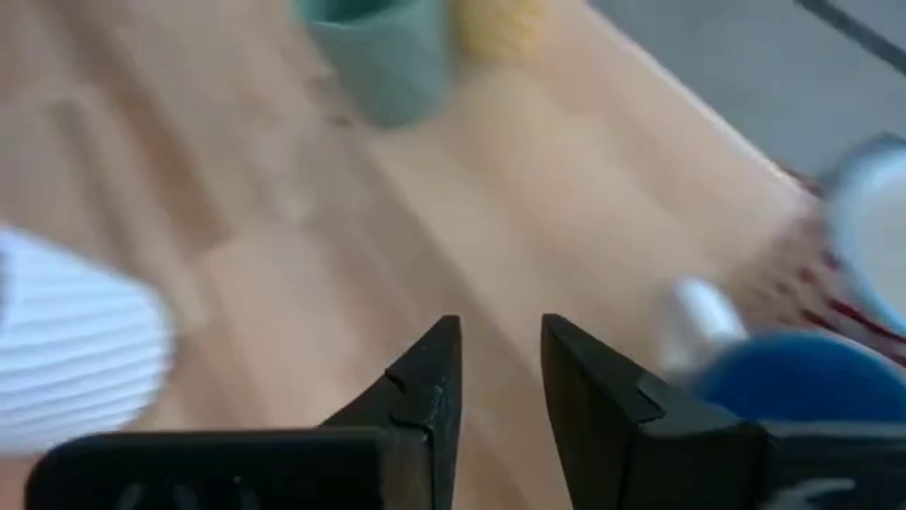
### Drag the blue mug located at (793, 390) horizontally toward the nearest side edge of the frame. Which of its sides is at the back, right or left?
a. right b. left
b.

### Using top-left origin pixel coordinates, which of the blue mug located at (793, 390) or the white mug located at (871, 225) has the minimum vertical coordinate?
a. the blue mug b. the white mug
b.

